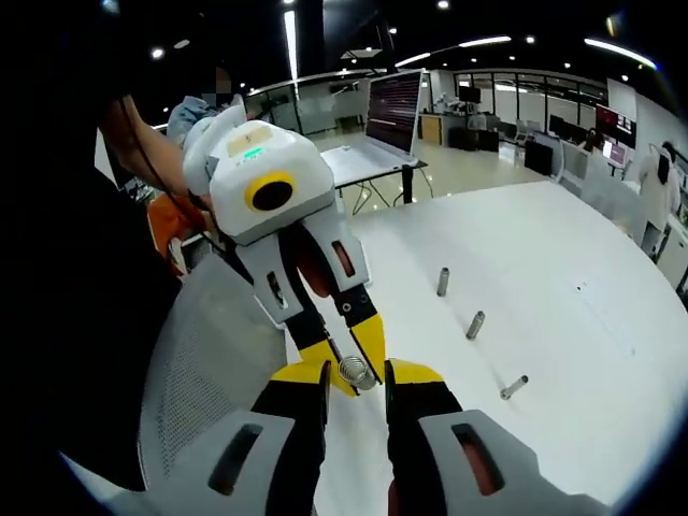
What is the distance between the camera and the point at column 540, row 287?
=> 13.1 inches
distance from camera to the point at column 332, row 110?
=> 199.2 inches
From the point at column 540, row 287, how far is the point at column 332, row 110?
=> 249.1 inches
Determine the additional camera distance of the point at column 495, row 183 over the point at column 384, row 169.
=> 82.5 inches
